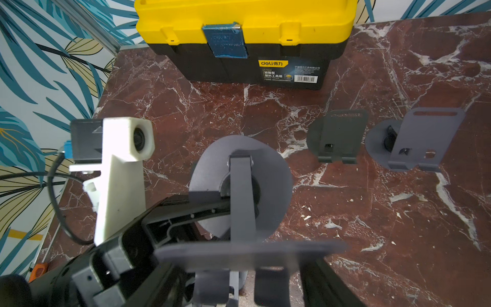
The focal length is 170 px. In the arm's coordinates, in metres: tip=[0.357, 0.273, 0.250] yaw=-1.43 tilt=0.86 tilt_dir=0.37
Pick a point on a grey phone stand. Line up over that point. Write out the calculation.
Grey phone stand: at (240, 199)
Where the gripper would land: (257, 240)
Gap right in the image ≈ -0.003 m
Gap up in the image ≈ 0.026 m
Image right, in the arm's axes = (cos(yaw), sin(yaw)) = (cos(-1.43), sin(-1.43)) = (0.140, -0.990)
Image up, in the arm's axes = (-sin(yaw), cos(yaw)) = (0.990, 0.140)
Move = gap right * image right + gap up * image up = -0.003 * (0.140, -0.990) + 0.026 * (0.990, 0.140) = (0.025, 0.007) m
Target = tip + move = (0.357, 0.273) + (0.025, 0.007) = (0.382, 0.280) m
Distance to move = sqrt(0.025^2 + 0.007^2) = 0.026 m
Lined up before moving (within 0.02 m)? 0.026 >= 0.02, so no
